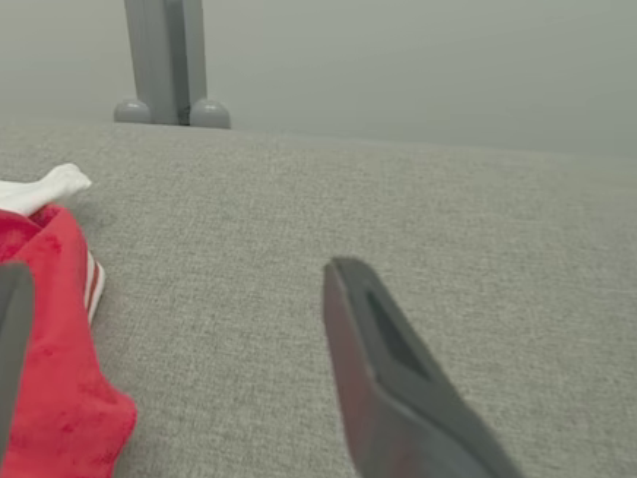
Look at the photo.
| distance from camera to the spot at pixel (295, 291) | 27 cm |
| the spot at pixel (552, 243) z-depth | 31 cm |
| the spot at pixel (567, 405) z-depth | 23 cm |
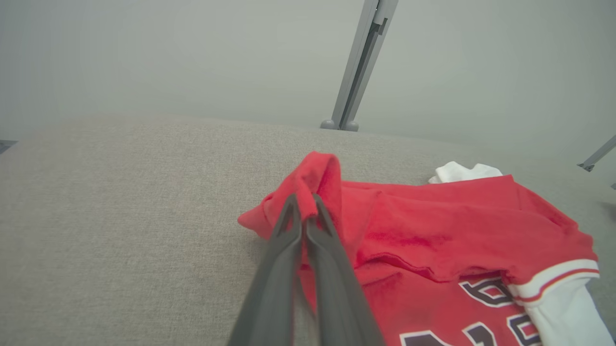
| distance from camera to the metal post located at (358, 67) | 59 cm |
| the spot at pixel (91, 162) z-depth | 24 cm |
| the spot at pixel (327, 255) z-depth | 7 cm |
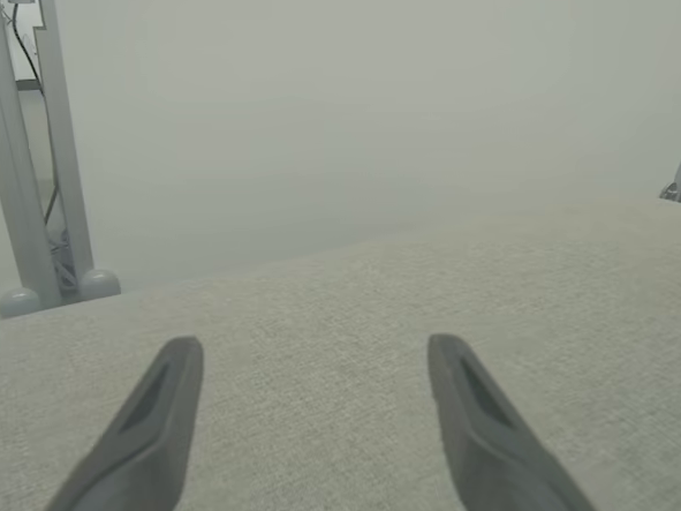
| distance from camera to the spot at pixel (1, 308) | 52 cm |
| the spot at pixel (331, 114) z-depth | 64 cm |
| the spot at pixel (649, 397) z-depth | 23 cm |
